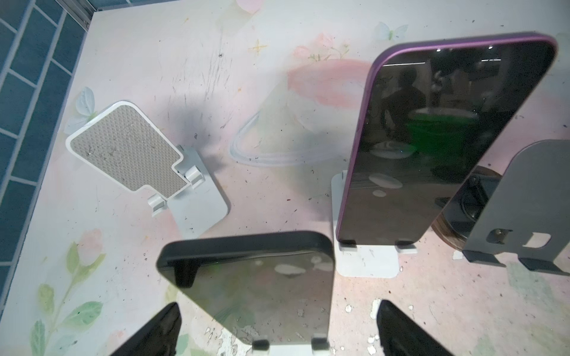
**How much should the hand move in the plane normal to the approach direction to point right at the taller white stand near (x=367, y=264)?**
Right: 9.5 cm and down: 7.5 cm.

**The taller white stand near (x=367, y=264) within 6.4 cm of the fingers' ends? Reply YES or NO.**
NO.

